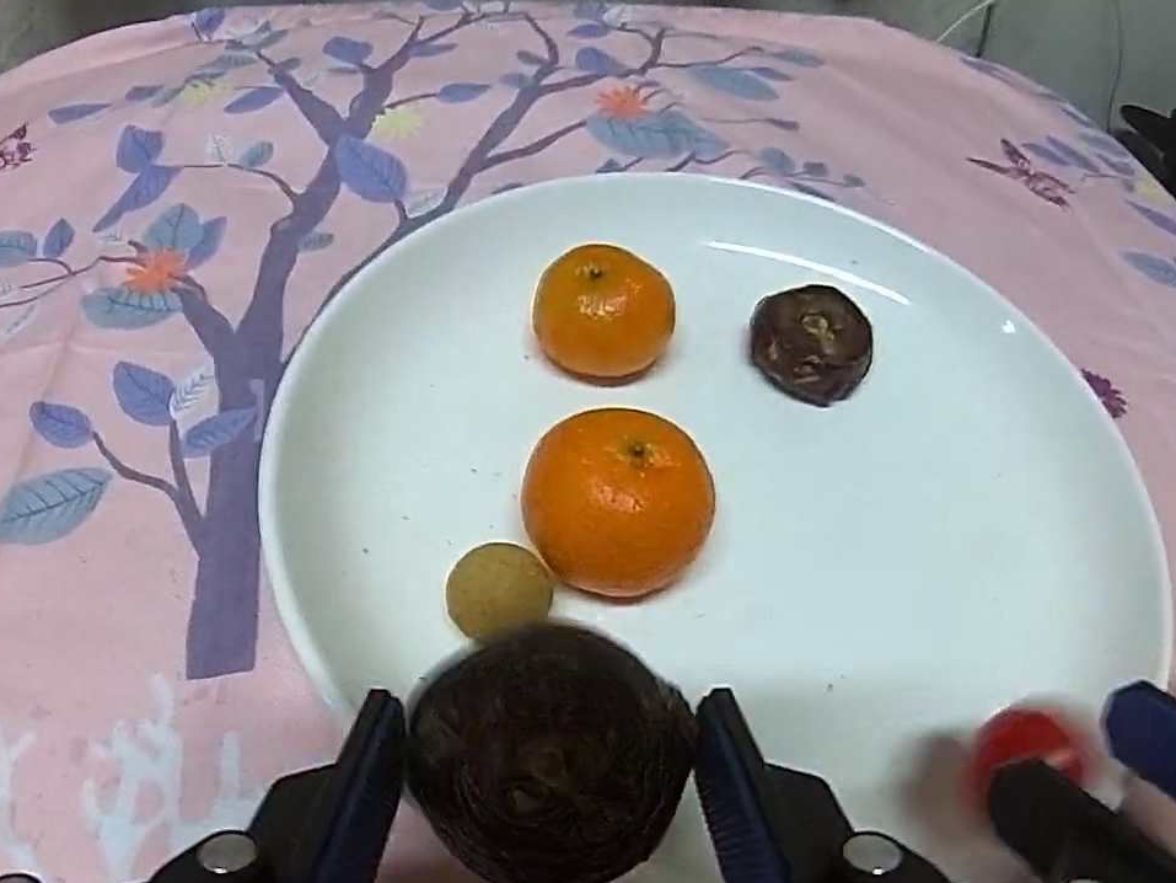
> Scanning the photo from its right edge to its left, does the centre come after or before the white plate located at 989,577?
after
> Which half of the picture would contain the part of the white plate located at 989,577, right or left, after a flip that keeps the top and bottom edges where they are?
left
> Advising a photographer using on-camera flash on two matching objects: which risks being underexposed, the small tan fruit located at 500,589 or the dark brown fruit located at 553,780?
the small tan fruit
